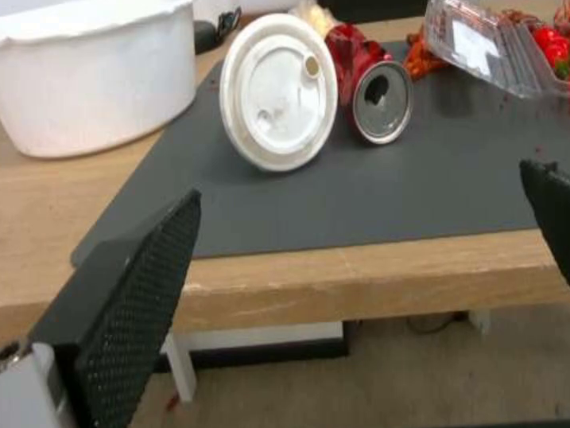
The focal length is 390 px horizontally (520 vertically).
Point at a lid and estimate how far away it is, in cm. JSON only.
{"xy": [279, 75], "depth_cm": 28.1}
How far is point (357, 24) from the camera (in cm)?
71.5
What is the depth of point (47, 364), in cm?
6.1
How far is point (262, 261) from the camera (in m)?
0.226
